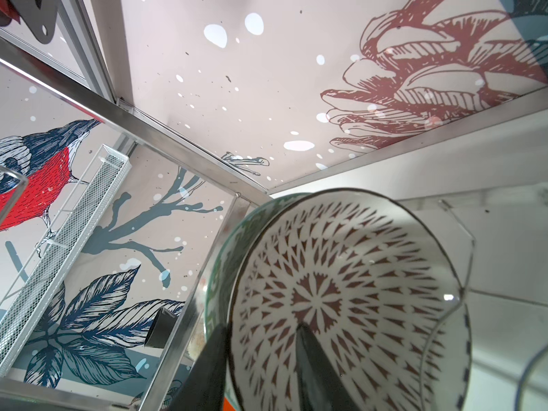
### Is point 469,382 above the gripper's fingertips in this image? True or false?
False.

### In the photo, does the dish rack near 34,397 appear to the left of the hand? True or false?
True.

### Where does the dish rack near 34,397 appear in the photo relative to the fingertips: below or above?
Below.

